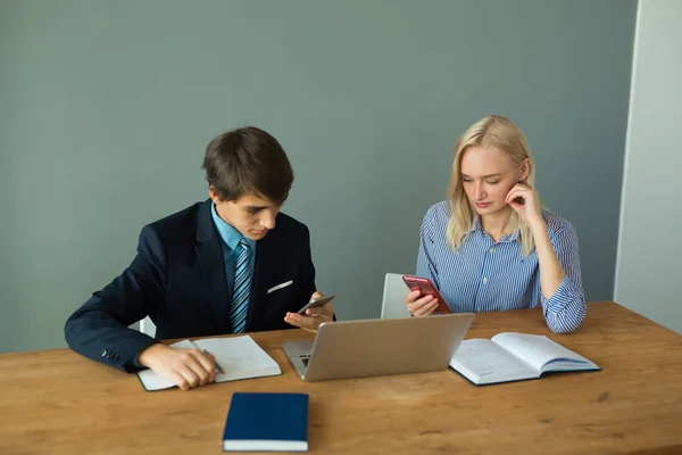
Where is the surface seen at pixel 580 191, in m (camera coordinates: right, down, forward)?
(1.29, -0.19, 3.52)

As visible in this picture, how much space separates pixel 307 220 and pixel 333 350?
62.8 inches

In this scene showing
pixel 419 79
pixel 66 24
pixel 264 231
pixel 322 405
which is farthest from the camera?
pixel 419 79

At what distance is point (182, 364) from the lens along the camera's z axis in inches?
60.9

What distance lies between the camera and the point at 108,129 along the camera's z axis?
275 centimetres

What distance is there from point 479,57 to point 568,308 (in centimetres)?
164

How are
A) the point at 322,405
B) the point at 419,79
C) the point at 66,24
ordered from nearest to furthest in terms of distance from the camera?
the point at 322,405
the point at 66,24
the point at 419,79

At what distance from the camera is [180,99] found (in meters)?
2.81

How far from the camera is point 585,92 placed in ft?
11.3

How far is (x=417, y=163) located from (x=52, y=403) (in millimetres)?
2148

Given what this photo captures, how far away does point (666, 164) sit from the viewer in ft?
11.2

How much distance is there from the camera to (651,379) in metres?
1.67

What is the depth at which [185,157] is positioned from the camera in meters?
2.87

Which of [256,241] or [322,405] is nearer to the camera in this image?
[322,405]

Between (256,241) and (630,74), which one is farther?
(630,74)

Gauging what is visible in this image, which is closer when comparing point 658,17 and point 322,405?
point 322,405

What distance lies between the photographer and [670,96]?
11.0 feet

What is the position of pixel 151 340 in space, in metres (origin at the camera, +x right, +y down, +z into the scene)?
(-0.47, 0.28, 1.63)

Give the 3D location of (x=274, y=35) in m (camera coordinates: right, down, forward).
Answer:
(-0.29, -0.84, 2.89)

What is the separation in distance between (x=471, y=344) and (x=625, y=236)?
219 centimetres

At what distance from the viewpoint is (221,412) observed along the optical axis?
1414mm

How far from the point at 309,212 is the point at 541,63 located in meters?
1.42

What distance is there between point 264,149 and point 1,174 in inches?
55.4
